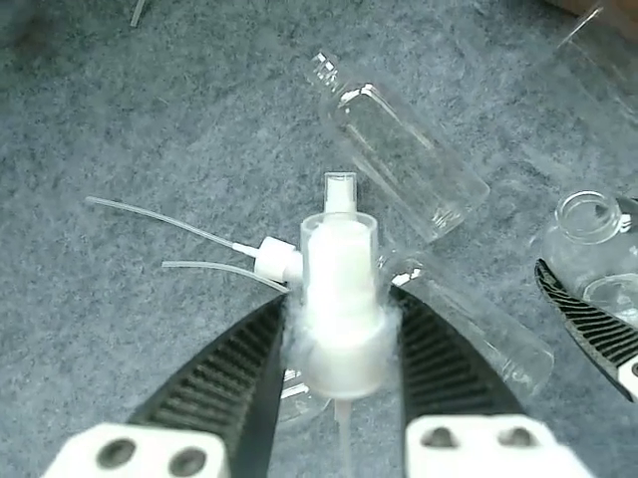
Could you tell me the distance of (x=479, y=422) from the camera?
0.079 m

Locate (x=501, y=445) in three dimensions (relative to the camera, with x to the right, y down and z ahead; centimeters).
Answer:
(3.0, 3.4, 7.4)

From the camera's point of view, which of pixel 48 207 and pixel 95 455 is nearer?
pixel 95 455

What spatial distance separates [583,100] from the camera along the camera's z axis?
247mm

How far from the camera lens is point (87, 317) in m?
0.277

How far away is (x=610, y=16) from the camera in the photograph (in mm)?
236

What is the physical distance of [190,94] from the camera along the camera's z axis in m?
0.266

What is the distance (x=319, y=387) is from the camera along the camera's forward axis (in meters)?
0.126

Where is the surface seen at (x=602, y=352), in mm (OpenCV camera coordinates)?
(111, 45, 177)

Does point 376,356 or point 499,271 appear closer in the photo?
point 376,356

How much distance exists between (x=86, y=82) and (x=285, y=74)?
0.398 ft

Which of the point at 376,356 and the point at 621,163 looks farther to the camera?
the point at 621,163

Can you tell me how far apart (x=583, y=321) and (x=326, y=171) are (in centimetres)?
14.8

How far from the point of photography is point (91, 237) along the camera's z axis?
0.903 ft

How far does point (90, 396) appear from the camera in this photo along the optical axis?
0.279 m

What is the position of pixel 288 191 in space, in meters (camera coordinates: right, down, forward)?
(-0.018, -0.027, 0.263)

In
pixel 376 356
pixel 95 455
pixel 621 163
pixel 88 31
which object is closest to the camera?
pixel 95 455

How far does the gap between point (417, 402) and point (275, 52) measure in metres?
0.226

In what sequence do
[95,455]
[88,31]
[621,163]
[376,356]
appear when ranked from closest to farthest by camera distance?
1. [95,455]
2. [376,356]
3. [621,163]
4. [88,31]

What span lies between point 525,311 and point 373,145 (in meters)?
0.127

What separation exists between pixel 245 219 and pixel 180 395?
17.9cm

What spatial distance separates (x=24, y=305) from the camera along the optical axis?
28.1cm

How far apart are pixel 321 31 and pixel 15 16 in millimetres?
190
